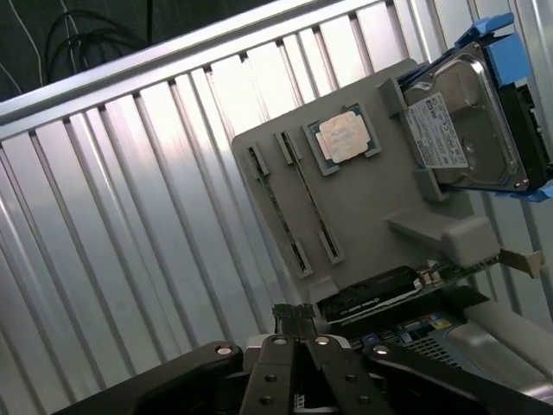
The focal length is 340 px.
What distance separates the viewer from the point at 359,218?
1.178 feet

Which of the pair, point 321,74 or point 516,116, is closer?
point 516,116

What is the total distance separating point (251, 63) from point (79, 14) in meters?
1.167

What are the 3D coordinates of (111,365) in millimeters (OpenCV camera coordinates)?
(-188, 176, 386)

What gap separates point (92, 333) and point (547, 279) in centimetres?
51.8

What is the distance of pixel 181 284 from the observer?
1.236 feet

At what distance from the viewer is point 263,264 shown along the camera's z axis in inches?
14.73

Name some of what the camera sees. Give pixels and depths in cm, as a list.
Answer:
- grey holder (364,207): 35.8 cm
- metal bracket (524,263): 25.2 cm
- square silver processor chip (344,137): 33.9 cm

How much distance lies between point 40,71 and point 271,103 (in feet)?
4.100

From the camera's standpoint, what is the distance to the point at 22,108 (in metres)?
0.359

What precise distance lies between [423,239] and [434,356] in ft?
0.347

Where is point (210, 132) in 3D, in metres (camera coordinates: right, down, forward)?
(-0.069, -0.084, 0.362)

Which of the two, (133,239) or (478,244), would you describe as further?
(133,239)

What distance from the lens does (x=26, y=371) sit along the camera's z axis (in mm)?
386

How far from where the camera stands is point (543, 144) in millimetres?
209

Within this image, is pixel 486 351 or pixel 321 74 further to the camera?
pixel 321 74

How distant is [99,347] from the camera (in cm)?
38.4

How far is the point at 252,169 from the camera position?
336 mm
